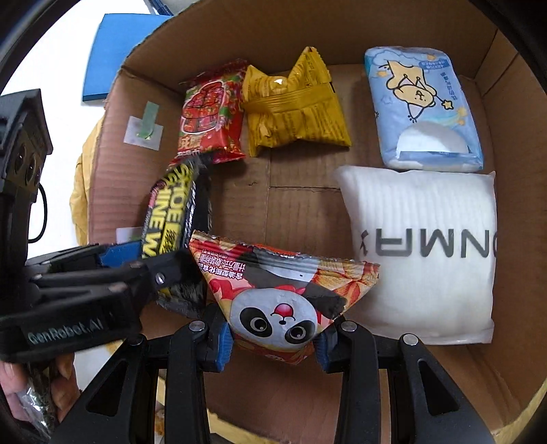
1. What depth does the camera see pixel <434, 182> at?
About 3.1 in.
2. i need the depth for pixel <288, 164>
About 6.4 in.
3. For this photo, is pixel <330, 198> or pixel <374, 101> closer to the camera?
Pixel <374, 101>.
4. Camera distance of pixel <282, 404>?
About 7.1 in.
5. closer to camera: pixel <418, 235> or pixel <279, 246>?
Pixel <418, 235>.
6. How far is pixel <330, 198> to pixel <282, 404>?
About 8.8 in.
